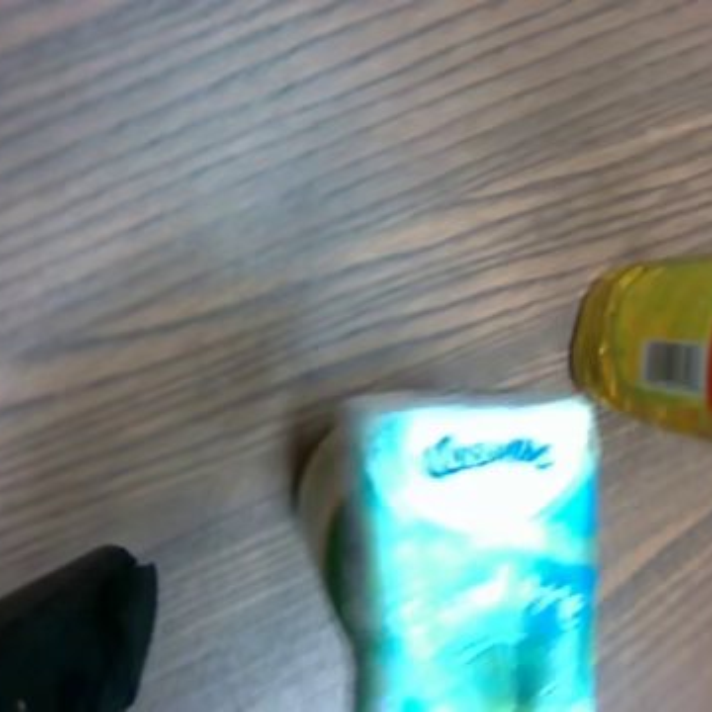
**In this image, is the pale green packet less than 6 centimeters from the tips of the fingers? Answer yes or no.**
yes

